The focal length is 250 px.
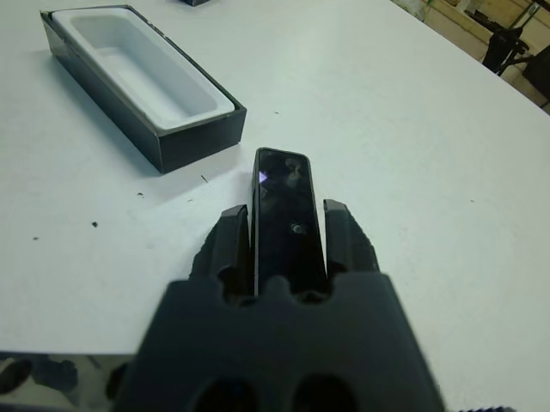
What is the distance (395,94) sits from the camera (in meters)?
0.251

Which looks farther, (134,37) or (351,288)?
(134,37)

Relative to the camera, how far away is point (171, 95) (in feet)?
0.519

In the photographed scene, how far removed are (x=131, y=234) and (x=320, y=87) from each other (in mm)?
191

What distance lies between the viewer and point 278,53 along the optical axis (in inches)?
9.18

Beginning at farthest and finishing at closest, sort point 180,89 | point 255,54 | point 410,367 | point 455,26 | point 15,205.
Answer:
1. point 455,26
2. point 255,54
3. point 180,89
4. point 15,205
5. point 410,367

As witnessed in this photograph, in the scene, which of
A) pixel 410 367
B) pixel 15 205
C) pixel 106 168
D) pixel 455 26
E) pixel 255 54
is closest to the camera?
pixel 410 367

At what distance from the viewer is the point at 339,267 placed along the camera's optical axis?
3.03 inches

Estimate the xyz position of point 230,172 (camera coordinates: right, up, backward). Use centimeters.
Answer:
(-3.1, 2.8, -14.7)

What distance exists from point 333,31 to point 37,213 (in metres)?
0.330

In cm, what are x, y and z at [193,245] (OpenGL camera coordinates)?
(-4.2, -1.2, -11.8)

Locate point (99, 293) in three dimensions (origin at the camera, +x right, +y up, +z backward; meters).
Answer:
(-0.072, -0.028, -0.099)

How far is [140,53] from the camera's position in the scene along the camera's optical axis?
0.162 m

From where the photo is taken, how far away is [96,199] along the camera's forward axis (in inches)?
4.62

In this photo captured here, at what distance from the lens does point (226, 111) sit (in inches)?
5.39

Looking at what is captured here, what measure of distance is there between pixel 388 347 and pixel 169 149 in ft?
0.401

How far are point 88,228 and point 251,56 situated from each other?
190 mm

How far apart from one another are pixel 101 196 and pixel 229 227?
7.1 centimetres

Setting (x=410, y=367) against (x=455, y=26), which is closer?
(x=410, y=367)

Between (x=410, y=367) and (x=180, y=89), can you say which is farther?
(x=180, y=89)

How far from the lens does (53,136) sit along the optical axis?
12.8 cm

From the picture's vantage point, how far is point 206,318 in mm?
56

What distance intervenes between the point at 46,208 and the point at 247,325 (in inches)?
4.48
